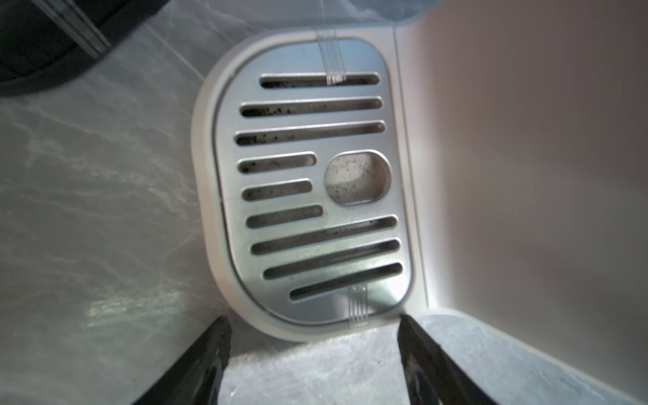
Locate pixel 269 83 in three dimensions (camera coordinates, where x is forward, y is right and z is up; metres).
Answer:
(0.095, -0.020, 0.045)

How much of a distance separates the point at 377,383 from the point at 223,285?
98mm

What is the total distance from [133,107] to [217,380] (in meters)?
0.105

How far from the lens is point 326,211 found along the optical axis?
0.098 m

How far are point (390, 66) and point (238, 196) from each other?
84 mm

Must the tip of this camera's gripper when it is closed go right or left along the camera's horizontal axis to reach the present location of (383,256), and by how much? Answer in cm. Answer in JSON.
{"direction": "right", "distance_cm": 3.0}

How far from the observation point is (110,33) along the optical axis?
3.33 inches

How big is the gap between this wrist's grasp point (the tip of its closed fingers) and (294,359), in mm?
29

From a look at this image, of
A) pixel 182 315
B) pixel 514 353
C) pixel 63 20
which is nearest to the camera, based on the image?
pixel 63 20

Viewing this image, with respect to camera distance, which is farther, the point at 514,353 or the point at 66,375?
the point at 514,353

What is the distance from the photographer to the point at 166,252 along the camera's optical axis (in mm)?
96

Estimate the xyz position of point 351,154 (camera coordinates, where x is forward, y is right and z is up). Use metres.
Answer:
(0.099, 0.014, 0.018)

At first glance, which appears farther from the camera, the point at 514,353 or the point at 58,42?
the point at 514,353

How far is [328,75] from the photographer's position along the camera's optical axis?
0.312 ft

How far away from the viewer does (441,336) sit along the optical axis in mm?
131

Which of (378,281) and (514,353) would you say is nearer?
(378,281)

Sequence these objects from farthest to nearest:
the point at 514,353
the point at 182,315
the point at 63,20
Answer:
the point at 514,353, the point at 182,315, the point at 63,20

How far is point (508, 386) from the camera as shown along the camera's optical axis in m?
0.144

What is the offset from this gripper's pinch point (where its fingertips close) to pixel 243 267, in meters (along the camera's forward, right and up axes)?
(-0.004, -0.030, 0.025)

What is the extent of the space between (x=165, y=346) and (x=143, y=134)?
0.275 ft

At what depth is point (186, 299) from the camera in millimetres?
98

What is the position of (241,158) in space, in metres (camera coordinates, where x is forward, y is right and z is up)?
(0.091, -0.031, 0.015)

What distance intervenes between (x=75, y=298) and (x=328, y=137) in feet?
0.384

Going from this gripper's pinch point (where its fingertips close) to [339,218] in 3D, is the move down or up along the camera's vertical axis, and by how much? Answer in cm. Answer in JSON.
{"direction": "up", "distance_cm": 4.2}

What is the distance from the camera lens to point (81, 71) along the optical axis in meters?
0.087

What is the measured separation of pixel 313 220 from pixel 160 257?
0.066 metres

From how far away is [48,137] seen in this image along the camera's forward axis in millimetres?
86
